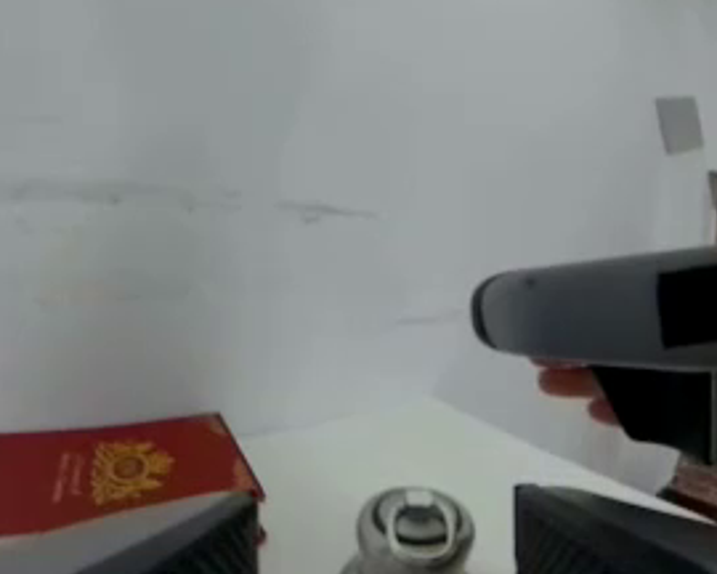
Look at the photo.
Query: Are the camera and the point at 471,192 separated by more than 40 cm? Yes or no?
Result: Yes
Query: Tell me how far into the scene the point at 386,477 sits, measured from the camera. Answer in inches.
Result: 16.2
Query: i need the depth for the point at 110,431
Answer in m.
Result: 0.357
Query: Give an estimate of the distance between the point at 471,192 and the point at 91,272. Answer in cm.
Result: 55.1
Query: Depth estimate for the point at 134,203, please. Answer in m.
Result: 0.374
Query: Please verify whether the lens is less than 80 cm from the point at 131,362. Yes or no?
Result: Yes
